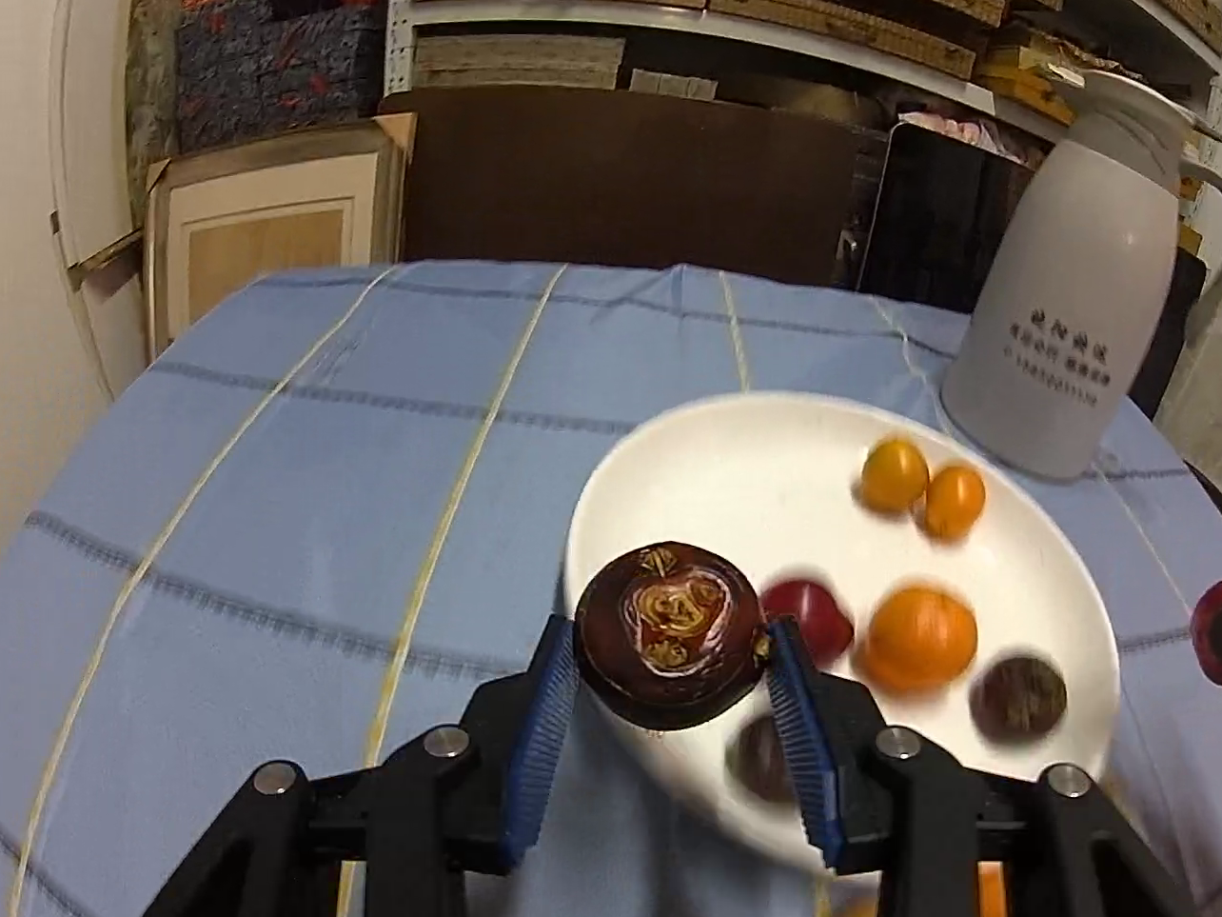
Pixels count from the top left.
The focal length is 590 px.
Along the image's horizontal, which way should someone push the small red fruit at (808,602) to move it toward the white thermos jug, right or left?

Right

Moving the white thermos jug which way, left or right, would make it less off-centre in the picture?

Left

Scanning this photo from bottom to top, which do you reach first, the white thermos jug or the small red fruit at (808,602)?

The small red fruit

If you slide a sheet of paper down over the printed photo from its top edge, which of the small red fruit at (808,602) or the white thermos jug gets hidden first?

The white thermos jug

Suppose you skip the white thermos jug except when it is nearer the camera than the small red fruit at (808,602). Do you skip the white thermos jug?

Yes

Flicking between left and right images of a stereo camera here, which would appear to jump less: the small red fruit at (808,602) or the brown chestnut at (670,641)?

The small red fruit

